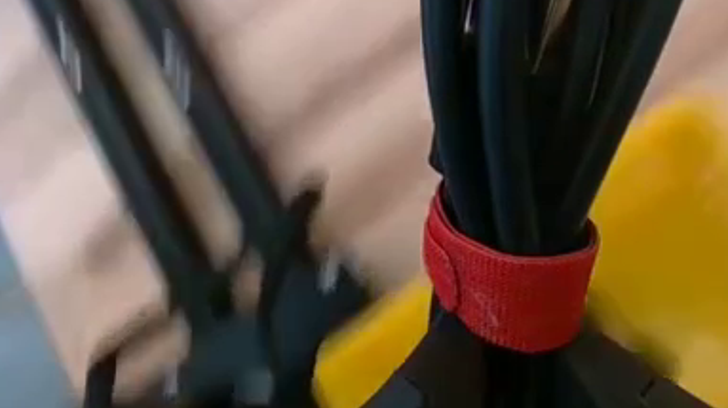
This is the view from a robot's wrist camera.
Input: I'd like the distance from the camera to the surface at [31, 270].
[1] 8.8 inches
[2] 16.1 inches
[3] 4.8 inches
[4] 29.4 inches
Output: [2] 16.1 inches
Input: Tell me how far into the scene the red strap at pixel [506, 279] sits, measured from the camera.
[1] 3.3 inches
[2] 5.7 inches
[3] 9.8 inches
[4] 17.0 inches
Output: [1] 3.3 inches
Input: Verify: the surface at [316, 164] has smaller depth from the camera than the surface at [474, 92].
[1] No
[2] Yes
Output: [1] No
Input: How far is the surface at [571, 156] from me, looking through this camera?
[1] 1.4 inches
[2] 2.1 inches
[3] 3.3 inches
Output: [3] 3.3 inches
